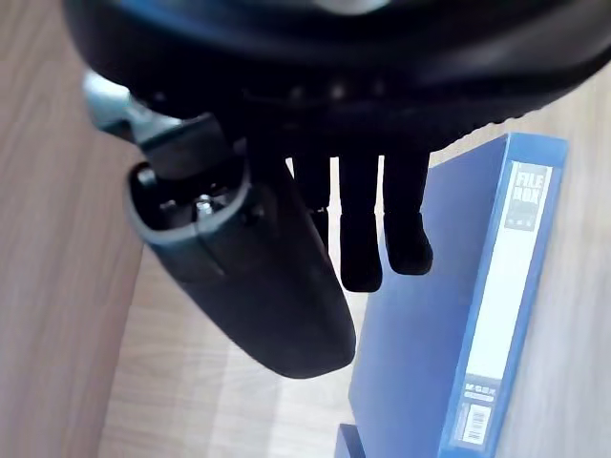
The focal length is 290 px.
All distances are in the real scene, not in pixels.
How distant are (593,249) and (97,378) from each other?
1.751 ft

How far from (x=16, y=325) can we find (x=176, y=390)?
0.221 metres

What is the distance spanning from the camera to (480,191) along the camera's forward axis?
20.1 centimetres

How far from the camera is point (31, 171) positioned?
0.816 feet

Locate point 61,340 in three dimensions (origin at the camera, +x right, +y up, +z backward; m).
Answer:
(-0.274, -0.117, -0.316)

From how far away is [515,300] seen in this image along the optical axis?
7.23 inches

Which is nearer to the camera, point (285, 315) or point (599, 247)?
point (285, 315)

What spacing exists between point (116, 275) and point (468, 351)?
0.417 meters

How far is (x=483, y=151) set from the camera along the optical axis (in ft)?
0.689

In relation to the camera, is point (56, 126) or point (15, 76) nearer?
point (15, 76)

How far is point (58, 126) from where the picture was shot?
265mm

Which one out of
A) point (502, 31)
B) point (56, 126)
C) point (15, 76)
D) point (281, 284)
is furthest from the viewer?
point (56, 126)

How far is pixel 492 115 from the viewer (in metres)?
0.057

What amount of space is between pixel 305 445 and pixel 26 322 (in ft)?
1.177

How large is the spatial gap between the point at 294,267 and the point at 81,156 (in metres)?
0.342

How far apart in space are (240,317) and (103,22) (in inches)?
2.30

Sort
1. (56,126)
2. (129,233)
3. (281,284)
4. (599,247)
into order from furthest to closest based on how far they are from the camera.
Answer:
(129,233) > (56,126) > (599,247) > (281,284)

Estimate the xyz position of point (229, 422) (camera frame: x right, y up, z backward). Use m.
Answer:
(-0.114, -0.263, -0.405)

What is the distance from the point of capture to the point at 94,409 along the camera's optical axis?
389mm

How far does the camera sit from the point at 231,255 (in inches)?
2.13

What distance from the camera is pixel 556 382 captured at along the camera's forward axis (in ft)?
0.544

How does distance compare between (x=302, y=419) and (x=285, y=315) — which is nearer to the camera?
(x=285, y=315)

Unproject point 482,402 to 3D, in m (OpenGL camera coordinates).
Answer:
(0.107, -0.106, -0.182)
